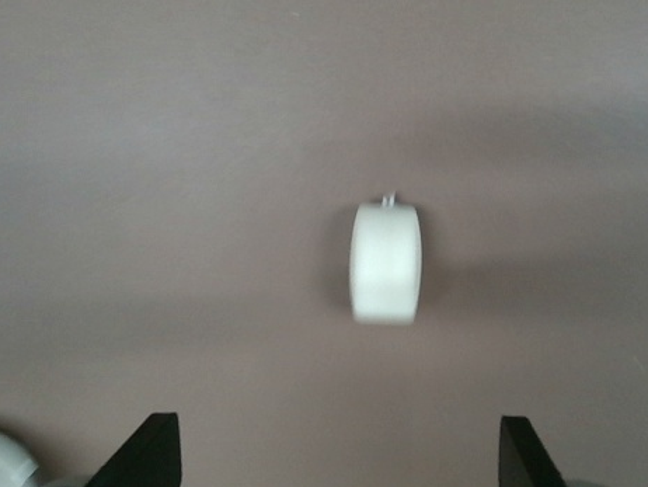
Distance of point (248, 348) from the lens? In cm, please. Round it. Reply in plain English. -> Point (248, 348) is at a depth of 33cm.
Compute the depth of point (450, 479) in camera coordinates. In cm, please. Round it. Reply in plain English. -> Point (450, 479) sits 34cm from the camera.
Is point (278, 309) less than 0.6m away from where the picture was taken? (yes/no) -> yes
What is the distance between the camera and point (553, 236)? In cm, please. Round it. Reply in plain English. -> Seen from the camera, point (553, 236) lies at a depth of 30cm.
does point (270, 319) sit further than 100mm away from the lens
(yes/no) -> yes
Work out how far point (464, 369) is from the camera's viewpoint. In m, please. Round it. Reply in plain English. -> From where the picture was taken, point (464, 369) is about 0.32m away.
